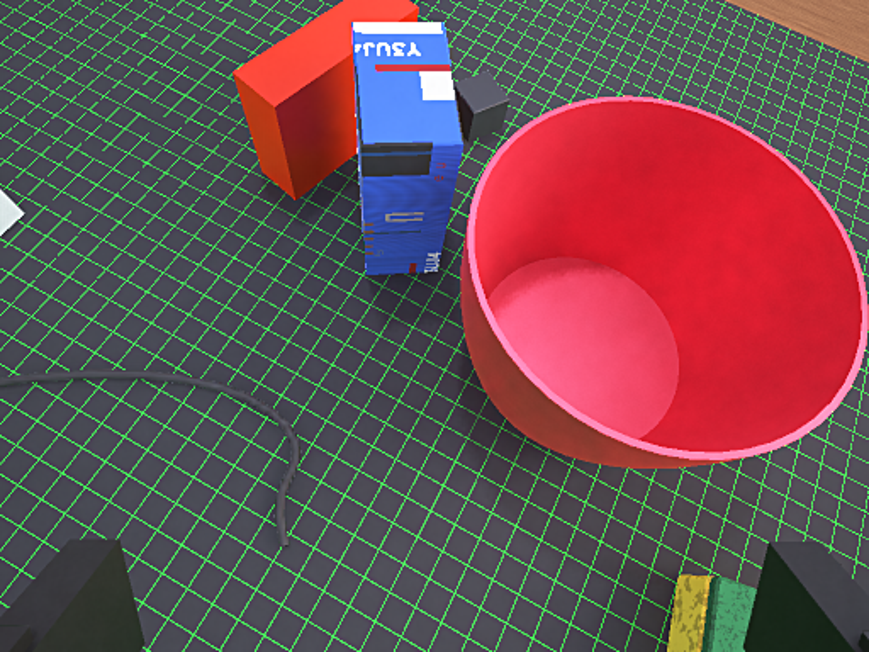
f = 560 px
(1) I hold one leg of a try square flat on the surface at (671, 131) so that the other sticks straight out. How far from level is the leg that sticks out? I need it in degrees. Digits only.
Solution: 3
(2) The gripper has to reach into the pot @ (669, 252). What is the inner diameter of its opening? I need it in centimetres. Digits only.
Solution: 13
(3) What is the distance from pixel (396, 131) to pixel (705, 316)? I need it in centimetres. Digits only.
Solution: 16
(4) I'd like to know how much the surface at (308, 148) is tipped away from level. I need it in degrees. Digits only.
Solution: 90
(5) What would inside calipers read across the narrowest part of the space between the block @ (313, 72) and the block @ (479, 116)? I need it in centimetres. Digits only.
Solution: 2
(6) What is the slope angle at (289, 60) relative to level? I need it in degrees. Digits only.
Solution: 0
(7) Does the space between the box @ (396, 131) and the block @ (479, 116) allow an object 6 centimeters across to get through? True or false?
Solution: False
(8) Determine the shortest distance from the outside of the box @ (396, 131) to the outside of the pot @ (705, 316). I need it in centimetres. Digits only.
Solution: 1
